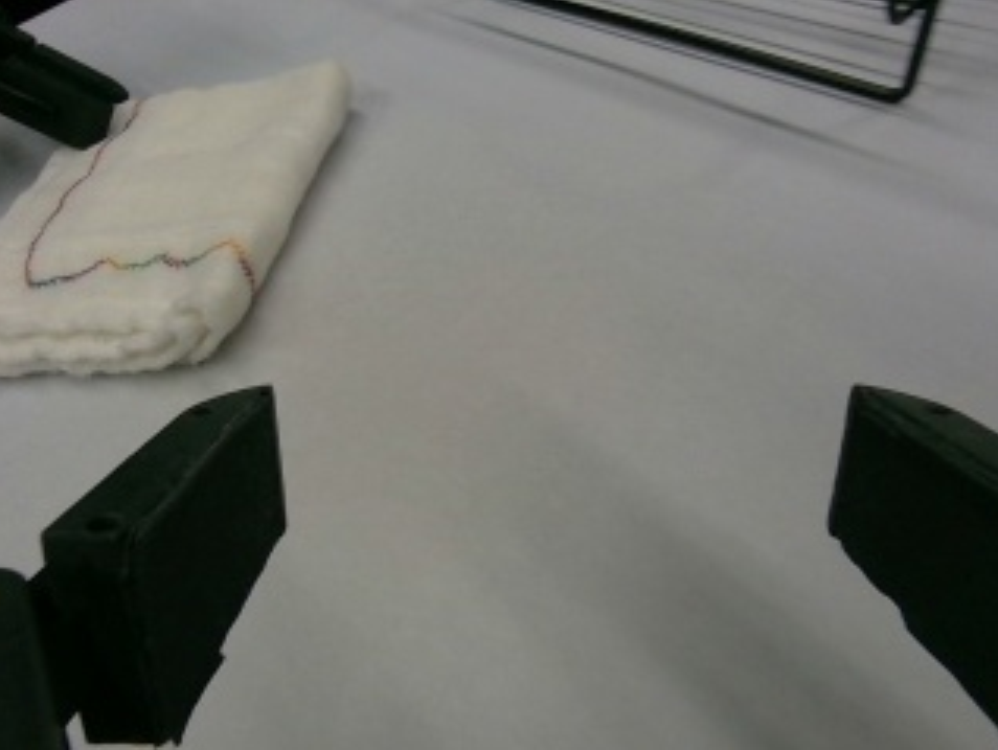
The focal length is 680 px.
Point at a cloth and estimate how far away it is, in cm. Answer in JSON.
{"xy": [105, 283], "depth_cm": 22.3}
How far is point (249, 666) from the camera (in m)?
0.151
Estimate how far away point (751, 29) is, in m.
0.256
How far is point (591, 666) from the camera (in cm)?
13.7
